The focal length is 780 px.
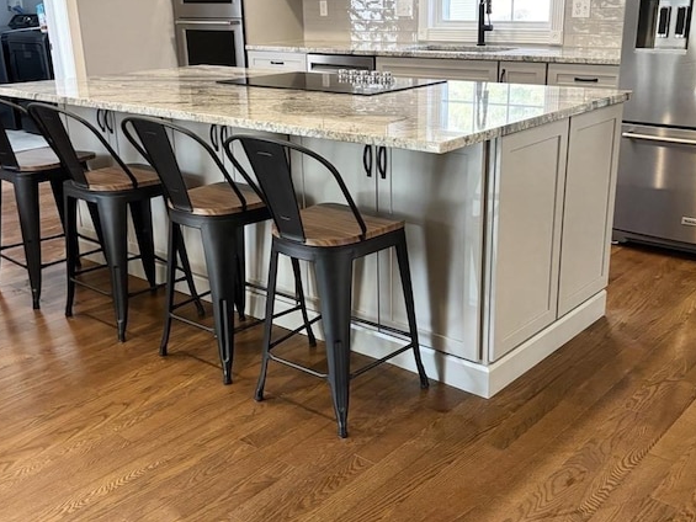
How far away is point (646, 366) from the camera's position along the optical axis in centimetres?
278

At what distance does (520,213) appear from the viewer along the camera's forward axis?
2524 millimetres

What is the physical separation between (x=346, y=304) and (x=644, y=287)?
5.93 ft

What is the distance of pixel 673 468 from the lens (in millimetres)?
2169

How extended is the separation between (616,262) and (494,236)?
168cm

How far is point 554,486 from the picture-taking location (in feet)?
6.90

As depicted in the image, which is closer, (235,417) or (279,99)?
(235,417)

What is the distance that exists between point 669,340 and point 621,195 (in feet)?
4.09

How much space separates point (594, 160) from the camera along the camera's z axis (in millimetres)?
2885

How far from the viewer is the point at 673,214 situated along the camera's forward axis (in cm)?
386

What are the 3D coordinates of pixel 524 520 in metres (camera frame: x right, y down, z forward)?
(0.45, 0.66, 1.98)

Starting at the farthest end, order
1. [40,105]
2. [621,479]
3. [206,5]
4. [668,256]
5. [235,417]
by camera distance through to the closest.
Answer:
[206,5]
[668,256]
[40,105]
[235,417]
[621,479]

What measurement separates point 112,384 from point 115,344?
356mm

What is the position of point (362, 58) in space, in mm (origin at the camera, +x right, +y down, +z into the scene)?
(93, -1271, 4877)

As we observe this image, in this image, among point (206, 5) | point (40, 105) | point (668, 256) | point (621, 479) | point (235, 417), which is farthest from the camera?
point (206, 5)

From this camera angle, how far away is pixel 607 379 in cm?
269

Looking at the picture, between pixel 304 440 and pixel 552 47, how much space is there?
3257 mm

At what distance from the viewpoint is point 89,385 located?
108 inches

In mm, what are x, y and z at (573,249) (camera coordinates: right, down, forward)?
(843, -44, 2900)

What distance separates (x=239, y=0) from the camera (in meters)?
5.38

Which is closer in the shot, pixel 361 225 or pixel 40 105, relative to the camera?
pixel 361 225

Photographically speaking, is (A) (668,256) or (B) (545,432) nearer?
(B) (545,432)

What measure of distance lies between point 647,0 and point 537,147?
1623 millimetres
